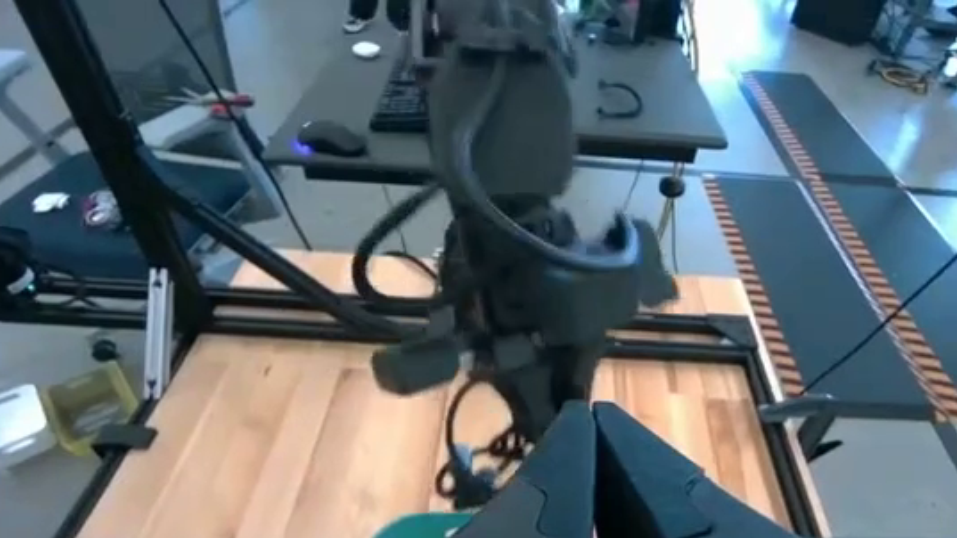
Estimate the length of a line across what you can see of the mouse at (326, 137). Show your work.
Real span: about 11.1 cm
Endpoints: (300, 132), (363, 144)
Span in pixels = sqrt((363 - 300)^2 + (144 - 132)^2) = 64 px
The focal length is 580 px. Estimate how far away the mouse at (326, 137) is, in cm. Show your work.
Depth = focal length * real span / span in pixels = 580 * 11.1 / 64 = 100.6 cm
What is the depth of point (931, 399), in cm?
194.5
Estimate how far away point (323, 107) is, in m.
1.091
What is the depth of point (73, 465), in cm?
148.4
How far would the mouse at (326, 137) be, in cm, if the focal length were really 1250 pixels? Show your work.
Depth = focal length * real span / span in pixels = 1250 * 11.1 / 64 = 216.8 cm
